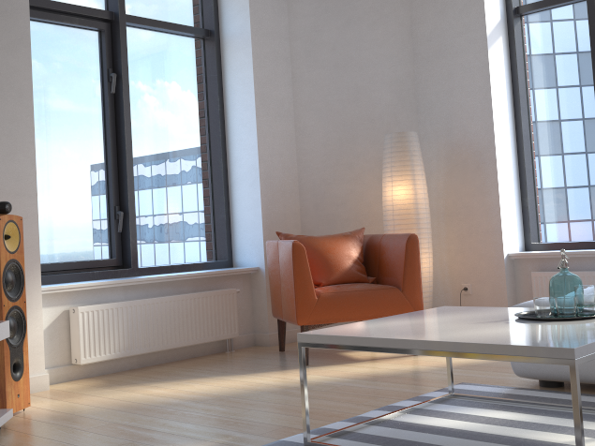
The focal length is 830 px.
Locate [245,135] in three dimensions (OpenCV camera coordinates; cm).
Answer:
(-40, -68, 642)

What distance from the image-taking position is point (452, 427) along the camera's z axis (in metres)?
3.48

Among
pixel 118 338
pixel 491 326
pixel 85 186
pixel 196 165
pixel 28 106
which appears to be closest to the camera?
pixel 491 326

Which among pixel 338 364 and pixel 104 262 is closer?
pixel 338 364

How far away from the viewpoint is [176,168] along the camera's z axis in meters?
6.32

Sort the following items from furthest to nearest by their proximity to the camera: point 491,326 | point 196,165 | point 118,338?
point 196,165, point 118,338, point 491,326

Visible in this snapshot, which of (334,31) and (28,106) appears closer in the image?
(28,106)

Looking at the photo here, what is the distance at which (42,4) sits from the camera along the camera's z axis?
5.40 m

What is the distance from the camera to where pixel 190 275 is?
5835mm

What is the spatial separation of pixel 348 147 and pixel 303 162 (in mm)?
381

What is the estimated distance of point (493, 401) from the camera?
155 inches

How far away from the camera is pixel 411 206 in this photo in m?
6.21

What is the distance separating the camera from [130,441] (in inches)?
138

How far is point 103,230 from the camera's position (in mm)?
5770

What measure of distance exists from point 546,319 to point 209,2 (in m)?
4.25

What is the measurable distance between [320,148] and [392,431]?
11.7 ft

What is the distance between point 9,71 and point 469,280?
373cm

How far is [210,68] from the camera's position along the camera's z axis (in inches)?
259

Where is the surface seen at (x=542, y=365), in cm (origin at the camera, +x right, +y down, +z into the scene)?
(119, 69, 420)

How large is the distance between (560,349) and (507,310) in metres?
1.16

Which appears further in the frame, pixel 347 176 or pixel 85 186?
pixel 347 176

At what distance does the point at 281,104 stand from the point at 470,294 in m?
2.07

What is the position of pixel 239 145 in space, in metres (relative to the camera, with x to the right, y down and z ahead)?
(-0.45, -0.61, 6.47)
